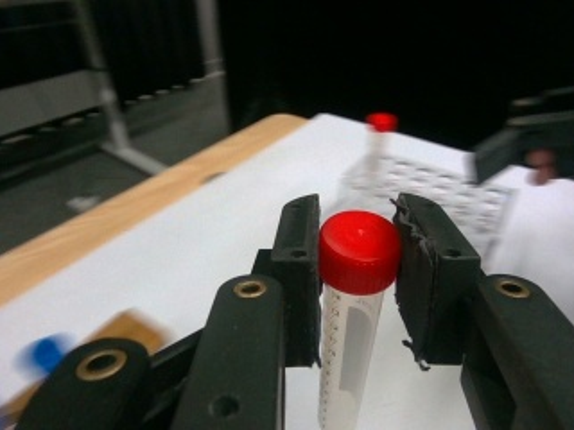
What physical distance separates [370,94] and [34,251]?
0.99 m

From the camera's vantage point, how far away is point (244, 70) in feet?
4.91

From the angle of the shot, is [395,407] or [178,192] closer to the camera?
[395,407]

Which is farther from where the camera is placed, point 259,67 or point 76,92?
point 76,92

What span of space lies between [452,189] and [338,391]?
0.969 feet

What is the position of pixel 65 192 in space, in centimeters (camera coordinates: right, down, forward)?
(-86.6, -8.8, 160.0)

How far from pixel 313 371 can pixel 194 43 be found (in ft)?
8.28

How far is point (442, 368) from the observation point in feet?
0.96

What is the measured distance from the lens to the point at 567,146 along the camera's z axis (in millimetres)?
224

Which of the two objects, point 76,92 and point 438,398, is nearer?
point 438,398

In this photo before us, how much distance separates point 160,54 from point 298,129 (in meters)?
1.98

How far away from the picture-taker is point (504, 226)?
1.408 feet

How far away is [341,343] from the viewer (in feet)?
0.34

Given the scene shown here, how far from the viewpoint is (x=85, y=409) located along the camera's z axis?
5.1 centimetres

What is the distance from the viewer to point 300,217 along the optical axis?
0.296 ft

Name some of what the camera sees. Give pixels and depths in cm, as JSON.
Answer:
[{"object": "red-capped tube", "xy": [354, 296], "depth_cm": 9.2}]

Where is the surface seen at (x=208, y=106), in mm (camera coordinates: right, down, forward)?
(-449, -634, 2314)

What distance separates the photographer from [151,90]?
2.34 meters
